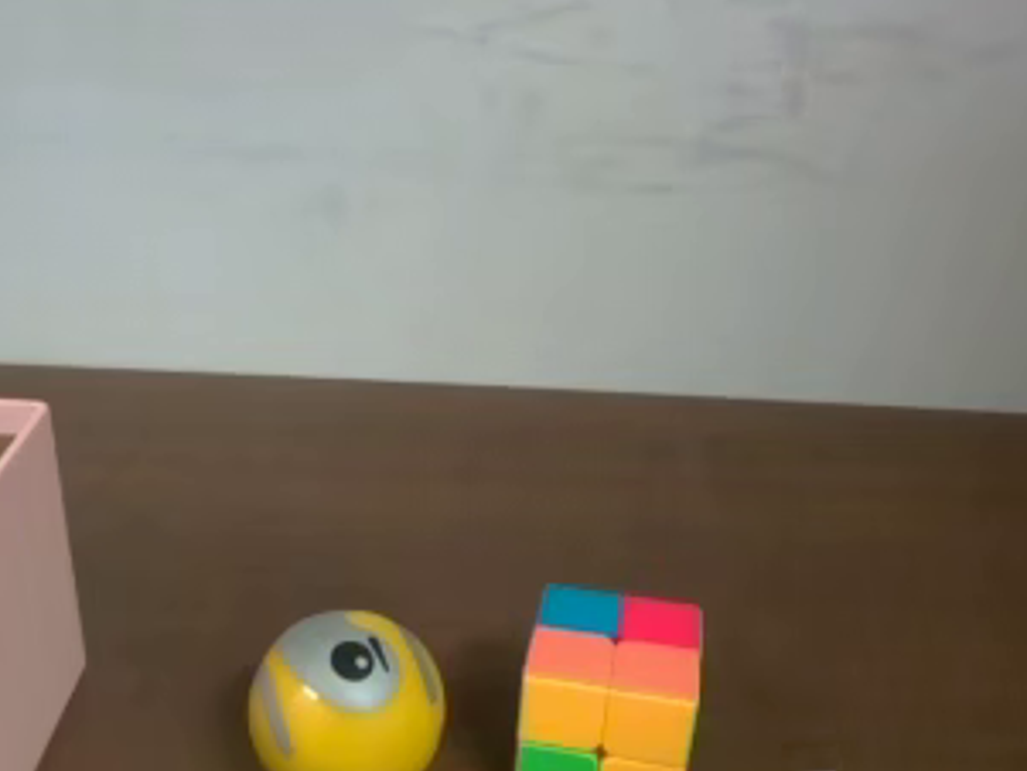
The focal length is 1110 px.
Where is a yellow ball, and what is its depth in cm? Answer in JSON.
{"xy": [346, 711], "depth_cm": 30.4}
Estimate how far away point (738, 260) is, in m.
0.58
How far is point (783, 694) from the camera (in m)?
0.39
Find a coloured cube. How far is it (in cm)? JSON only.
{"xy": [609, 697], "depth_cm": 31.3}
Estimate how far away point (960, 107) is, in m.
0.53
